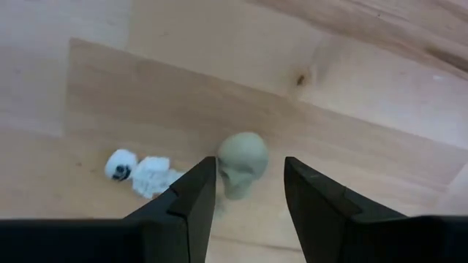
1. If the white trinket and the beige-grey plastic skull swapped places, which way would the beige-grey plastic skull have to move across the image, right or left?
left
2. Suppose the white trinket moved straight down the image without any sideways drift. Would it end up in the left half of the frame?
yes
